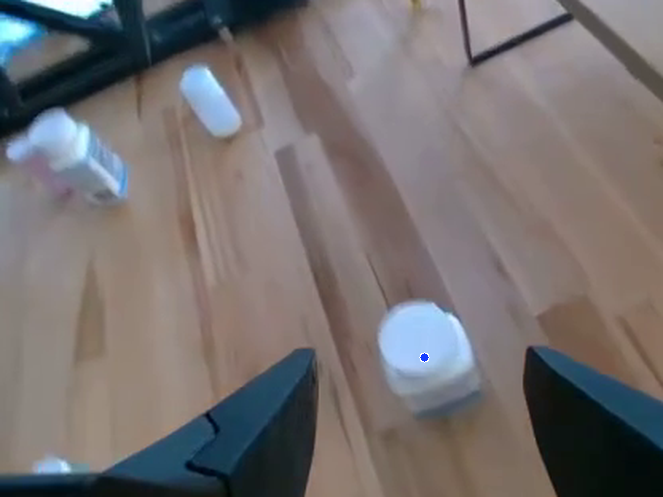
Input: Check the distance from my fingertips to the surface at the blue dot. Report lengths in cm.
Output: About 15.0 centimeters
